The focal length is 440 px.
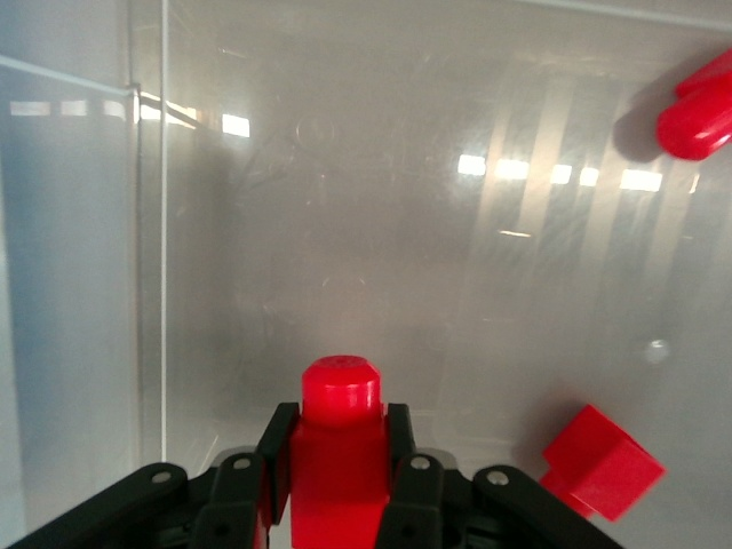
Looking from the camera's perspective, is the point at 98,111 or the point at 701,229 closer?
the point at 98,111

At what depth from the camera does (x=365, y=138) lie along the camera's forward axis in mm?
195

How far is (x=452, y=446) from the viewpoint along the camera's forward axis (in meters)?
0.23

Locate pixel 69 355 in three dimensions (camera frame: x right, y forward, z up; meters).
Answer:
(-0.144, 0.211, -0.036)

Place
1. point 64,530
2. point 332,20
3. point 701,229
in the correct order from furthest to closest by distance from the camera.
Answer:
point 701,229, point 332,20, point 64,530

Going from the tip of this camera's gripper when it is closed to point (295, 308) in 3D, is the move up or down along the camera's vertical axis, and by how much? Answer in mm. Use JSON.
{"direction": "up", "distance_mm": 49}

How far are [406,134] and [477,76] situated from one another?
3.9 cm

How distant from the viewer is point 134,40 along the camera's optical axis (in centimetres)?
18.1

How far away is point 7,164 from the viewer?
190 millimetres

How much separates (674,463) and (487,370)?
126 mm

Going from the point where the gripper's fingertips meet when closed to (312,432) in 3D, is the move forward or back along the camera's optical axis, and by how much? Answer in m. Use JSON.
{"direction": "back", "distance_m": 0.024}

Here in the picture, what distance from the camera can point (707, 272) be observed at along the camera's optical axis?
0.22 metres

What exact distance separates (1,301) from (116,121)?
0.10m

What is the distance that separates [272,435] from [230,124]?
5.15 inches

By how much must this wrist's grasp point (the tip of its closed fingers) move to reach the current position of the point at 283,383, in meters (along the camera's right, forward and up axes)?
(-0.033, 0.056, 0.010)

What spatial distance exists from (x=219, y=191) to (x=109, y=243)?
0.183ft

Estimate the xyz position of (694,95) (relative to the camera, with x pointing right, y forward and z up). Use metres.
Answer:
(0.136, 0.184, 0.077)

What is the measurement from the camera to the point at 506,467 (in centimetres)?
11.3

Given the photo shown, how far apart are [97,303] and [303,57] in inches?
5.74

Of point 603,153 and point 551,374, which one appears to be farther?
point 551,374

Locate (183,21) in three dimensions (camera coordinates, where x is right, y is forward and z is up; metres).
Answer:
(-0.076, 0.180, 0.106)

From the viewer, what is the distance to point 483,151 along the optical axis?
0.654ft

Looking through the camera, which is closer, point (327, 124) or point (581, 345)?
point (327, 124)

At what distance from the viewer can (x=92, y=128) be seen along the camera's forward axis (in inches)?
7.41

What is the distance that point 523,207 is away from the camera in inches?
8.13

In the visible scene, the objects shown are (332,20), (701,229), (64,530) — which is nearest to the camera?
(64,530)

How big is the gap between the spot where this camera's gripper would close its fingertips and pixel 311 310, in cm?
7.0
